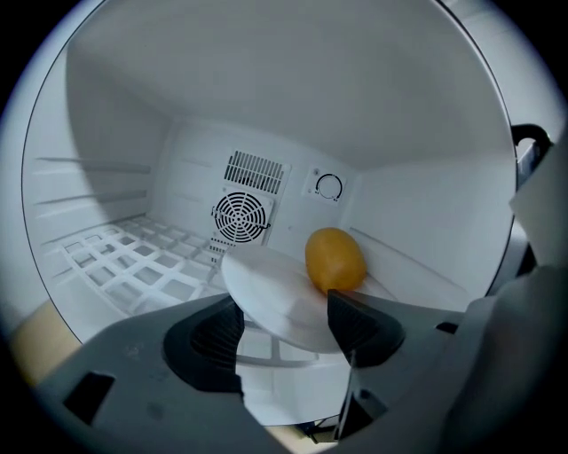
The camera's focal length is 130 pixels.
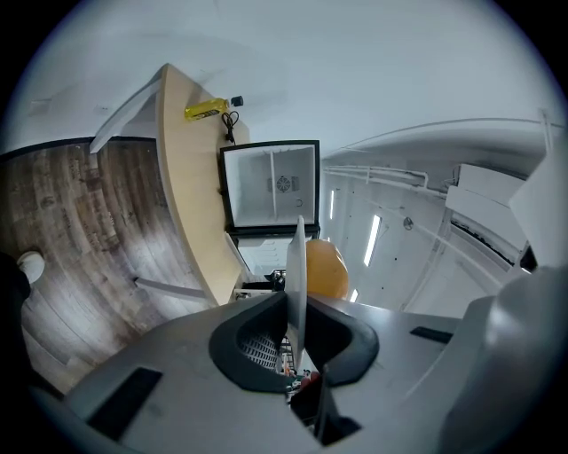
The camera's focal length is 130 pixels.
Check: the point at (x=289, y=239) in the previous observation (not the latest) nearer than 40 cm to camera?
yes
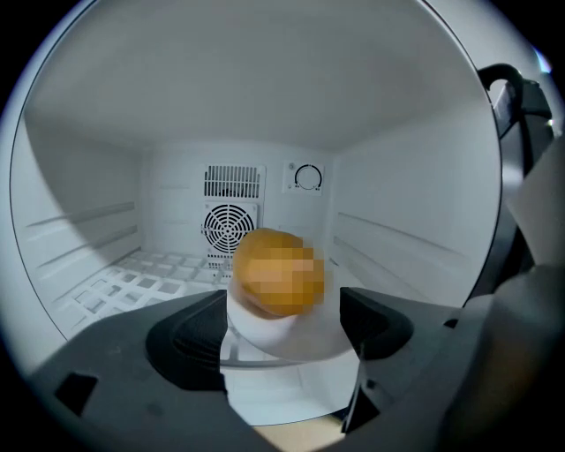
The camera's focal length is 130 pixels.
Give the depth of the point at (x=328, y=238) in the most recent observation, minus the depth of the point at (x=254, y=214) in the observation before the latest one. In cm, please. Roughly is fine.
-56 cm
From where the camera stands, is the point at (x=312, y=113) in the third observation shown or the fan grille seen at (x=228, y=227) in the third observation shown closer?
the point at (x=312, y=113) in the third observation shown
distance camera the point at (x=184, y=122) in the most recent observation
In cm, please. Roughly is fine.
11 cm
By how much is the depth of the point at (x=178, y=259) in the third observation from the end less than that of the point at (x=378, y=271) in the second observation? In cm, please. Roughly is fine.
304 cm
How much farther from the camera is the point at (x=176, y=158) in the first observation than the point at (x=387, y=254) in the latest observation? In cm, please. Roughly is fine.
6 cm
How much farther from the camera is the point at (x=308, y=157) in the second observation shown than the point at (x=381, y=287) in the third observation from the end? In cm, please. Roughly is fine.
45 cm
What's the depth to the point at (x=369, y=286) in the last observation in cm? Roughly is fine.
12 cm
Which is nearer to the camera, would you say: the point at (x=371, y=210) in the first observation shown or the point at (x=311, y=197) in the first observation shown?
the point at (x=371, y=210) in the first observation shown
